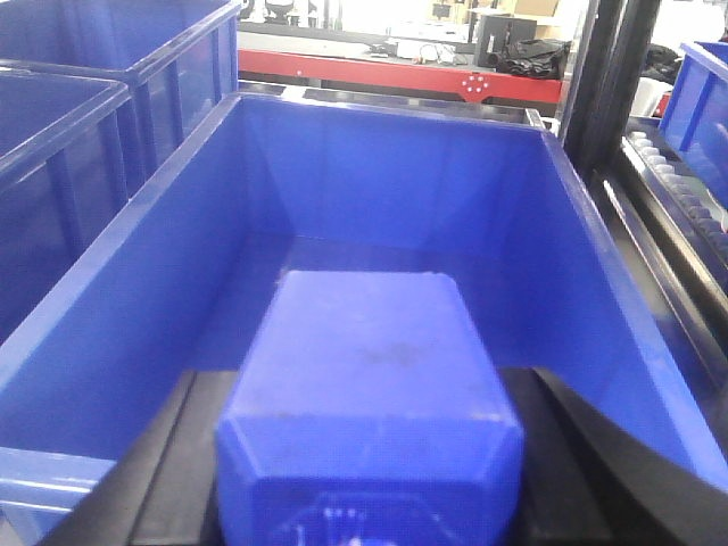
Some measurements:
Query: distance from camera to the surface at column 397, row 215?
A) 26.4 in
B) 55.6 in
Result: A) 26.4 in
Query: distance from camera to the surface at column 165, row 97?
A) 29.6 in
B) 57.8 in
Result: A) 29.6 in
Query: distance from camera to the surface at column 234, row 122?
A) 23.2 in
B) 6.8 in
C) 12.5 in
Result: A) 23.2 in
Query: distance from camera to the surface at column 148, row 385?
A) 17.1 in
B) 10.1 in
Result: A) 17.1 in
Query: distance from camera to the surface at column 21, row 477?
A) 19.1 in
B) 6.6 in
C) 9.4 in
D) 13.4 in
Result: C) 9.4 in
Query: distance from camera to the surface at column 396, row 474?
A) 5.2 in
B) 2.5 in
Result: B) 2.5 in
